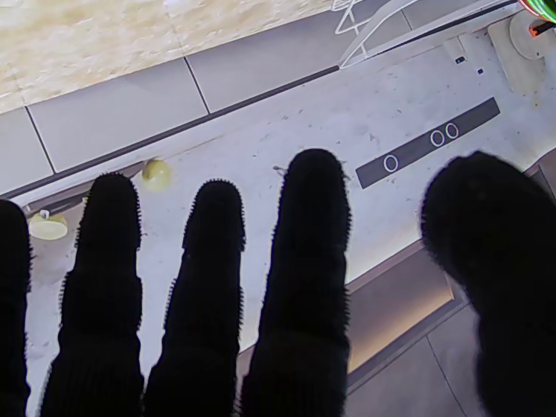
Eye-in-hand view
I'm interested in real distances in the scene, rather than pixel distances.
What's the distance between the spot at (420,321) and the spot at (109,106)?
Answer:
Just about 63.9 cm.
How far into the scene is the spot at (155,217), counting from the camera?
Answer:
It's about 52.8 cm away.
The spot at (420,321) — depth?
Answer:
I'd estimate 79.8 cm.
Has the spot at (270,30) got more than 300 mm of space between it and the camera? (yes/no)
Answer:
yes
